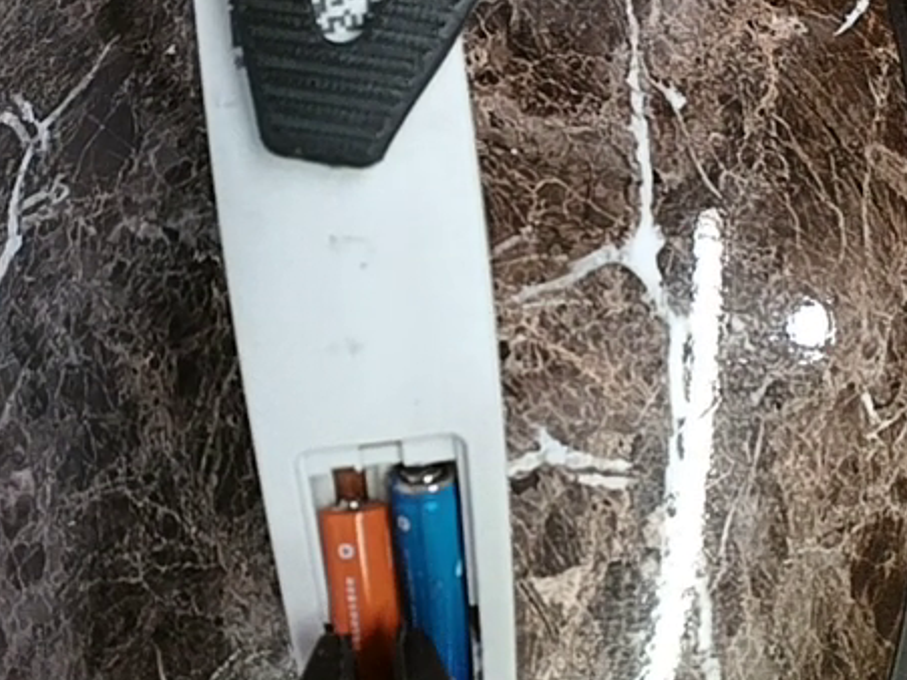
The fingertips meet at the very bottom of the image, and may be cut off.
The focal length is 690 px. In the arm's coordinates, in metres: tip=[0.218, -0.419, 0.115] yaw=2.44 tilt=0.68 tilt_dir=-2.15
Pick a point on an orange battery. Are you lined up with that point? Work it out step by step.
Orange battery: at (356, 526)
Where the gripper would land if lowered vertically: (410, 566)
Error right in the picture: about -0.002 m
Error up in the picture: about 0.021 m
Picture right, in the arm's axes = (cos(yaw), sin(yaw)) = (cos(2.44), sin(2.44)) = (-0.764, 0.645)
Picture up, in the arm's axes = (-sin(yaw), cos(yaw)) = (-0.645, -0.764)
Move = error right * picture right + error up * picture up = -0.002 * (-0.764, 0.645) + 0.021 * (-0.645, -0.764) = (-0.012, -0.017) m
Target = tip + move = (0.218, -0.419) + (-0.012, -0.017) = (0.206, -0.436) m
Distance to move = sqrt((-0.012)^2 + (-0.017)^2) = 0.021 m
Lined up (within 0.02 m)? 0.021 >= 0.02, so no
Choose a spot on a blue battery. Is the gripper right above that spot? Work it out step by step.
Blue battery: at (423, 491)
Where the gripper would land if lowered vertically: (410, 566)
Error right in the picture: about 0.007 m
Error up in the picture: about 0.026 m
Picture right, in the arm's axes = (cos(yaw), sin(yaw)) = (cos(2.44), sin(2.44)) = (-0.764, 0.645)
Picture up, in the arm's axes = (-sin(yaw), cos(yaw)) = (-0.645, -0.764)
Move = error right * picture right + error up * picture up = 0.007 * (-0.764, 0.645) + 0.026 * (-0.645, -0.764) = (-0.022, -0.015) m
Target = tip + move = (0.218, -0.419) + (-0.022, -0.015) = (0.196, -0.434) m
Distance to move = sqrt((-0.022)^2 + (-0.015)^2) = 0.027 m
Lined up (within 0.02 m)? 0.027 >= 0.02, so no
